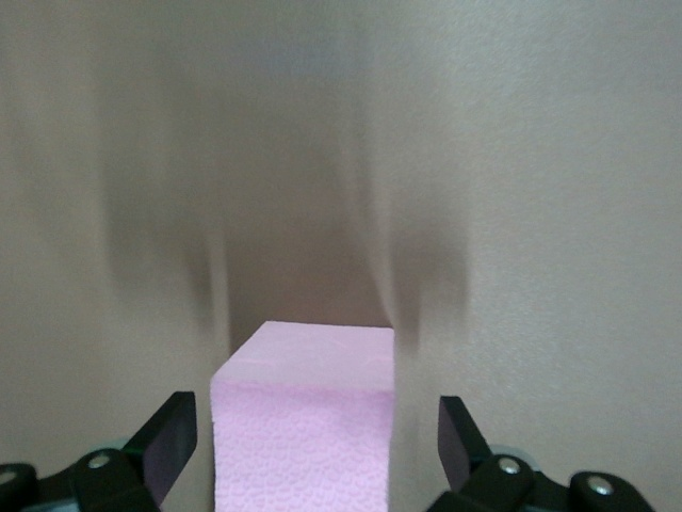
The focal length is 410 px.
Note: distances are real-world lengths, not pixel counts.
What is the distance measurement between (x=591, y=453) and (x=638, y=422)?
2.3 centimetres

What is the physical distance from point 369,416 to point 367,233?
0.08 m

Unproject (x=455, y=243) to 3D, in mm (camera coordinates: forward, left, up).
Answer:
(172, -46, 7)

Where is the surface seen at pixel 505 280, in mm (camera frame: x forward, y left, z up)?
(172, -67, -8)

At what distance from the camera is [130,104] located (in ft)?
0.59

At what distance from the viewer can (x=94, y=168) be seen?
0.19 meters

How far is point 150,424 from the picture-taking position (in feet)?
0.41

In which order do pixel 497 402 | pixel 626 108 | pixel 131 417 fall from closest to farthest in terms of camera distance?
pixel 626 108 → pixel 497 402 → pixel 131 417

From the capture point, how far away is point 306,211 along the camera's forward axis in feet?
0.58

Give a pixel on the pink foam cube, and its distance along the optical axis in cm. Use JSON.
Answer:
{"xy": [303, 416], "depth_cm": 12.4}

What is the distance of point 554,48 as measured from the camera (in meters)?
0.15

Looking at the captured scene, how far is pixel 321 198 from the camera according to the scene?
0.578 feet

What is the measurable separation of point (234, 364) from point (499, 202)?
0.12 meters

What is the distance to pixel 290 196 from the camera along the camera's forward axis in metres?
0.18

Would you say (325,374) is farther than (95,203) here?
No

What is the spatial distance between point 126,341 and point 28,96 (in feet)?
0.40

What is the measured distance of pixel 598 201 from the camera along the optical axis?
0.16 meters

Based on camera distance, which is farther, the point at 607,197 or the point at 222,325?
the point at 222,325
